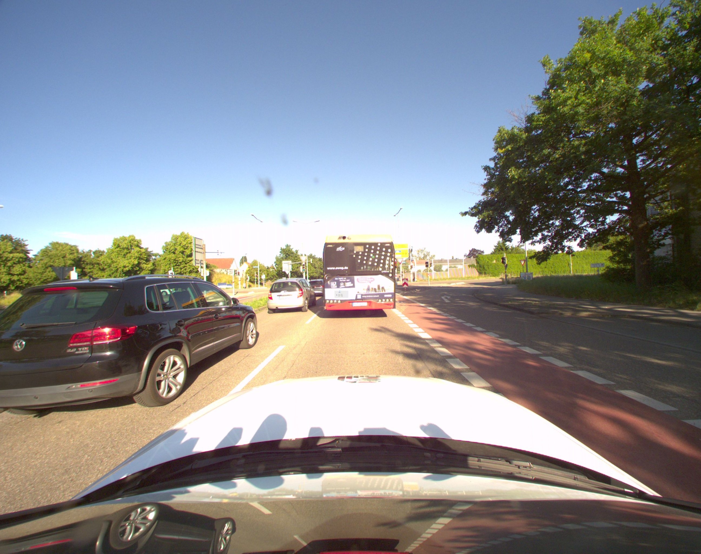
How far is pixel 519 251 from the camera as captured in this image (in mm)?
67141

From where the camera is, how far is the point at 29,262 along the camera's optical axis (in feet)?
198

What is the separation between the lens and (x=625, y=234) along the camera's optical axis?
1560 centimetres

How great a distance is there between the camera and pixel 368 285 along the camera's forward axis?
9162 millimetres

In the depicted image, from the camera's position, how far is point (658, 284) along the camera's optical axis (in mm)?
11687

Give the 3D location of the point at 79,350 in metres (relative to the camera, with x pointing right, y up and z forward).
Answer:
(-2.89, -0.77, 2.75)

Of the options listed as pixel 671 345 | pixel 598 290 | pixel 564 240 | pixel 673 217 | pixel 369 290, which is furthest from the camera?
pixel 564 240

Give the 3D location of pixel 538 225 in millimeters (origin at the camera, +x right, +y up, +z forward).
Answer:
(11187, 3029, 15999)

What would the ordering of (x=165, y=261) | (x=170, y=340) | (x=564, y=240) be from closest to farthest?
(x=170, y=340), (x=564, y=240), (x=165, y=261)

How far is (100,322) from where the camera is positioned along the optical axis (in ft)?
9.24

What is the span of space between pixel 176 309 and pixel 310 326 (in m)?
4.53

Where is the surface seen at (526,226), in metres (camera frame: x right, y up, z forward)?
(10.51, 2.98, 16.07)

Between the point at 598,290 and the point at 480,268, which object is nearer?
the point at 598,290

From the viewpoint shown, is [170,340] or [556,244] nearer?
[170,340]

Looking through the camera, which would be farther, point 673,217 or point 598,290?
point 673,217

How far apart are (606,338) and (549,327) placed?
1370mm

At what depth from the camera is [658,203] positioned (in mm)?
13732

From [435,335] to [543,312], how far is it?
5874 mm

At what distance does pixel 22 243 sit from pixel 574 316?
100 meters

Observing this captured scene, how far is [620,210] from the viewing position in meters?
12.7

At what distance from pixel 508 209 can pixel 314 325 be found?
34.3 ft

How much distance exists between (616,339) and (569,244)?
12.3 meters

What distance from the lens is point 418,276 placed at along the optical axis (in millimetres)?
65290
